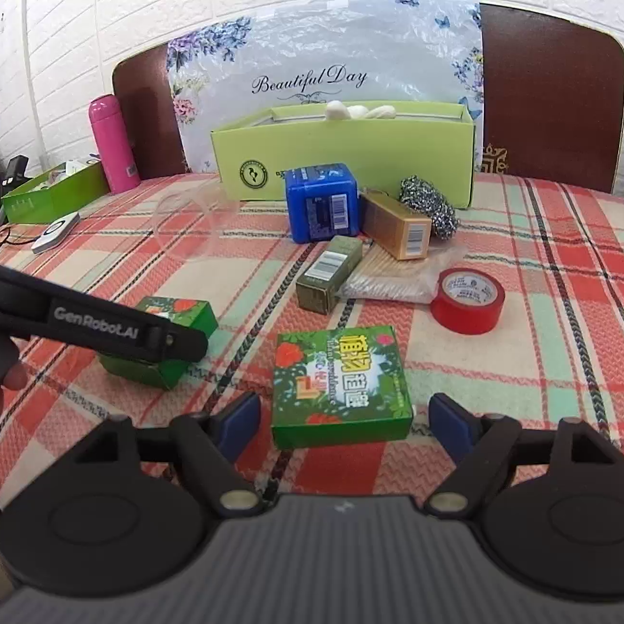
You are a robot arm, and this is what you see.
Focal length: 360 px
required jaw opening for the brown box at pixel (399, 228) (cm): 3.7
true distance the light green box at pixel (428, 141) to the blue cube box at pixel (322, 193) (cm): 11.8
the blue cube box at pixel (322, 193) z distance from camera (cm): 27.8
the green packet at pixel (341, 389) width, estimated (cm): 5.7
